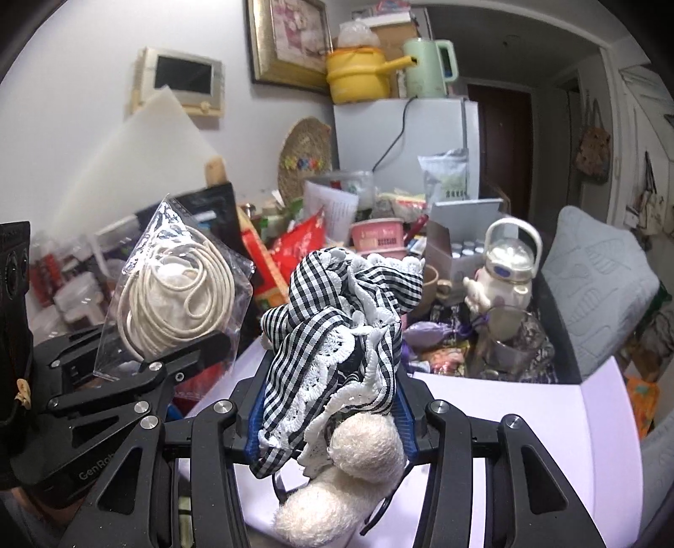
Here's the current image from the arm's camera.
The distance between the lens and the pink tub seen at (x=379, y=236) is 0.361 m.
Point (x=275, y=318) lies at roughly 0.107 m from the camera.
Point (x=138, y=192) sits 0.341 m from the camera.
